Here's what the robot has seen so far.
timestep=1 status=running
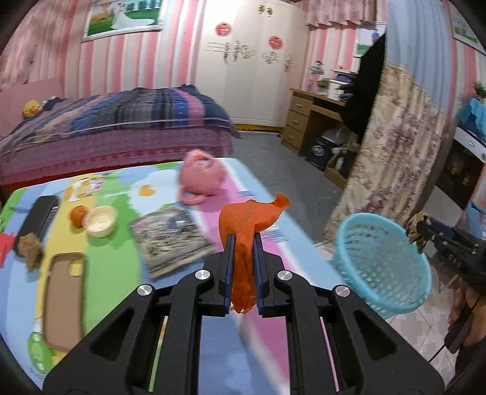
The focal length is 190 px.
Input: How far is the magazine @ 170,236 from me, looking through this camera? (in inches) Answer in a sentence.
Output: I'd say 10 inches.
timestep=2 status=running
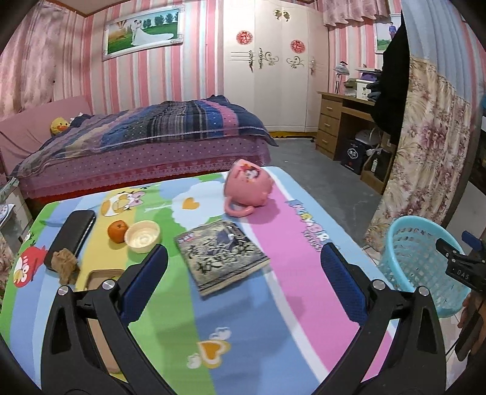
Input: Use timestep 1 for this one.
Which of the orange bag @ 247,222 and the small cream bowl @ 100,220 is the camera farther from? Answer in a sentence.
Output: The small cream bowl is further.
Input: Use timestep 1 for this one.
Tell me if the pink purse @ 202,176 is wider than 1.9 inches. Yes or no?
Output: Yes
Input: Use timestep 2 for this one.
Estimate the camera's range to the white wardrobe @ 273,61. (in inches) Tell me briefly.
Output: 79 inches from the camera.
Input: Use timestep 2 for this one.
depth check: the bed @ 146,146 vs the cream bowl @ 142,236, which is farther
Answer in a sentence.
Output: The bed lies farther out.
